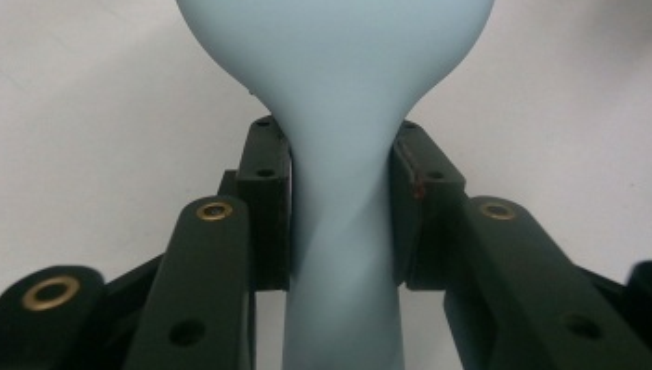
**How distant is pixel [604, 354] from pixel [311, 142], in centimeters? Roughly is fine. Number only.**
6

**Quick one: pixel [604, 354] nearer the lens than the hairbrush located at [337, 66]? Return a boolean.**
True

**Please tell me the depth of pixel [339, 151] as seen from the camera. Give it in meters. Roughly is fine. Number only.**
0.08

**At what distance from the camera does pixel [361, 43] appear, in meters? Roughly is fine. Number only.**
0.07

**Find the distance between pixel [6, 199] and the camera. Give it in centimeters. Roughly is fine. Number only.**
16

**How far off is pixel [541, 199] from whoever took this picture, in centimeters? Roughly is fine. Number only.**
18

